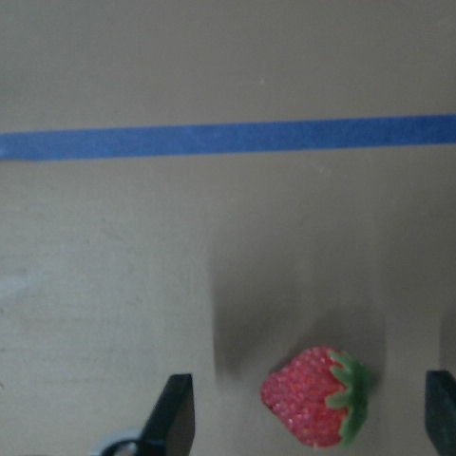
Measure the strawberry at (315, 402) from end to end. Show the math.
True size ≈ 3.1 cm
Edge pixels: (289, 429), (357, 361)
Size in the image = √((357 − 289)² + (429 − 361)²) = 96 px
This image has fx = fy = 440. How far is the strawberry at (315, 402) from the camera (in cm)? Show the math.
Distance = focal length × true size ÷ size in the image = 440 × 3.1 ÷ 96 = 14.2 cm
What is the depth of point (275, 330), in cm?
16.2
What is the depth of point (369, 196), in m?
0.155
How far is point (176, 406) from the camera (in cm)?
12.8
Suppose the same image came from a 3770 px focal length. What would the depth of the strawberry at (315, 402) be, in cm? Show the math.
Distance = focal length × true size ÷ size in the image = 3770 × 3.1 ÷ 96 = 121.7 cm
